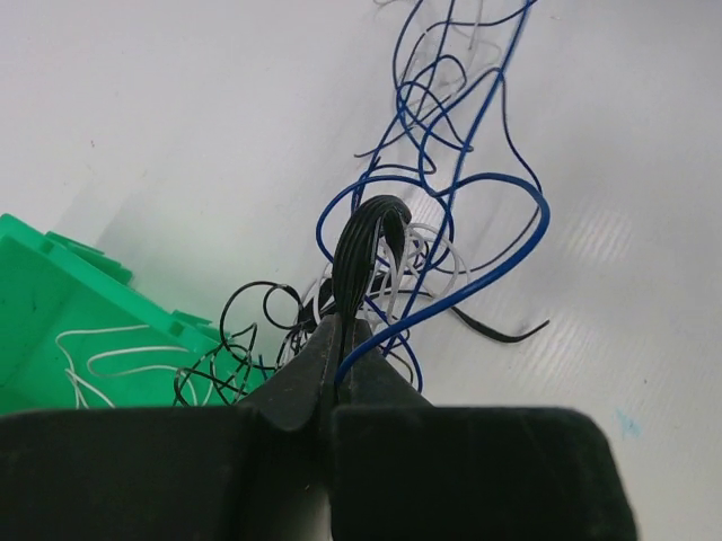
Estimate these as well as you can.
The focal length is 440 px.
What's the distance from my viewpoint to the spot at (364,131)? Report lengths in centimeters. About 32 centimetres
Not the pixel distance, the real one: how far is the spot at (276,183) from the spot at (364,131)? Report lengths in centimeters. About 7 centimetres
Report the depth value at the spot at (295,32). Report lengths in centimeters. About 34 centimetres
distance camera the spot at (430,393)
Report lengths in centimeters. About 28 centimetres
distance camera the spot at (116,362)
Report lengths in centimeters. About 30 centimetres
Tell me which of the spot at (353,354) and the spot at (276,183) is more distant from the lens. The spot at (276,183)
